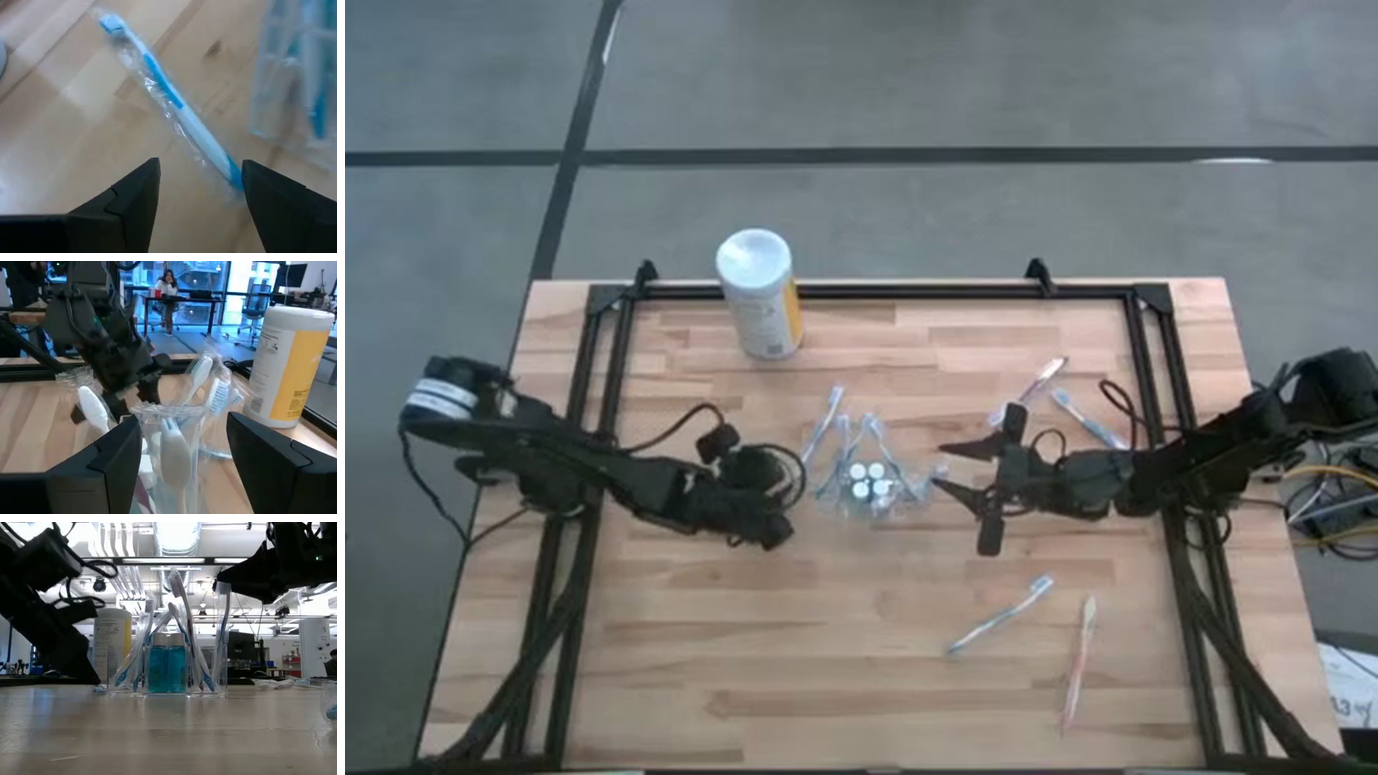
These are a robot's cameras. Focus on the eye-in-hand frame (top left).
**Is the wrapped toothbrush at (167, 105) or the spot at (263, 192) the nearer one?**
The spot at (263, 192)

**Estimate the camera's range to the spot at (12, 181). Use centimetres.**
16.0 cm

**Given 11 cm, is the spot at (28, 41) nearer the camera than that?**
No

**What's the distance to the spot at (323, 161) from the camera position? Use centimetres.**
11.7 cm

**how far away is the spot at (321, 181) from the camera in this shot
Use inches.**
4.5 in

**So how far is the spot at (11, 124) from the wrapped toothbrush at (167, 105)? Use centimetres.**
12.7 cm

